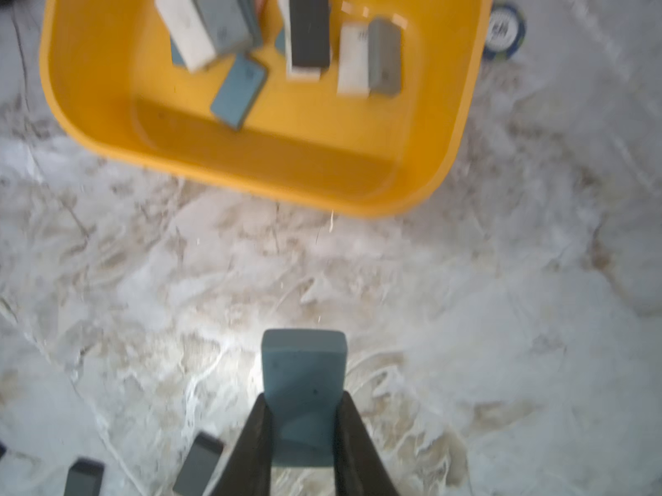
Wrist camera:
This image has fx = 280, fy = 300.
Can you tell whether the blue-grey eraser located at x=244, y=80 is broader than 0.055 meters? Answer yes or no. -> No
